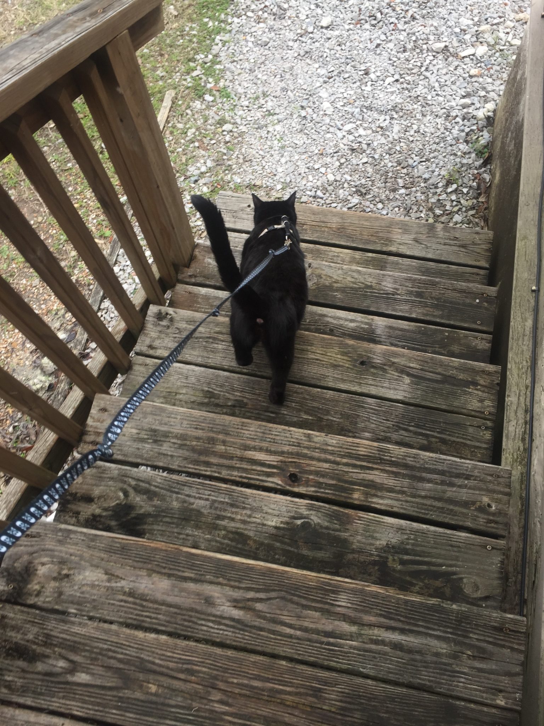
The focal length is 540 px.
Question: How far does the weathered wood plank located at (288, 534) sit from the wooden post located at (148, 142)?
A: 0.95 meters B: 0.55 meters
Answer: A: 0.95 meters

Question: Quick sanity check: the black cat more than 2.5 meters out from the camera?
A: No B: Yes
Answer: A: No

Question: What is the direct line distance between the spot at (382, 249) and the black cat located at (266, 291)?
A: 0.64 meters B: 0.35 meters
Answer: A: 0.64 meters

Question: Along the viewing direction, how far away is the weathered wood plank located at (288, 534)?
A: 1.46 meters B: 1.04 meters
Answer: B: 1.04 meters

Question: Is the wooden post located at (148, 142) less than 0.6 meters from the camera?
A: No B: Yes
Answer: A: No

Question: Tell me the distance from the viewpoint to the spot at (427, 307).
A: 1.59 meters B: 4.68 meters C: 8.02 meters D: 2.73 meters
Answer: A: 1.59 meters

